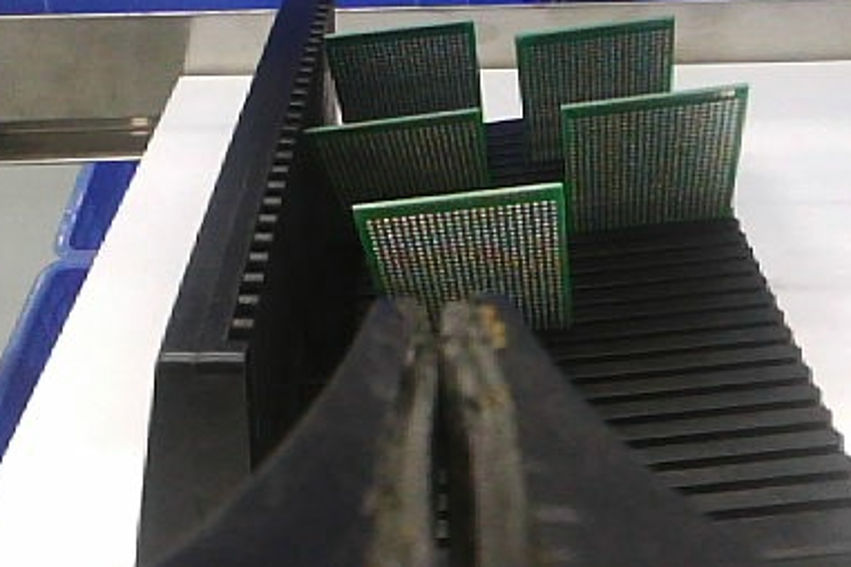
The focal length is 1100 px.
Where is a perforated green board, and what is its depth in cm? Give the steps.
Pixel: (441, 248)
Edge pixels: (374, 270), (565, 254)
Size in pixels = sqrt((565 - 374)^2 + (270 - 254)^2) = 192 px
True size: about 5.7 cm
Depth = focal length * true size / size in pixels = 1100 * 5.7 / 192 = 32.7 cm
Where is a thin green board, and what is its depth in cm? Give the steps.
Pixel: (653, 159)
Edge pixels: (565, 169), (740, 150)
Size in pixels = sqrt((740 - 565)^2 + (169 - 150)^2) = 176 px
True size: about 5.9 cm
Depth = focal length * true size / size in pixels = 1100 * 5.9 / 176 = 36.9 cm
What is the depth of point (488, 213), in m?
0.314
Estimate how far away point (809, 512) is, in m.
0.283
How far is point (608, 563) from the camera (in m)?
0.065
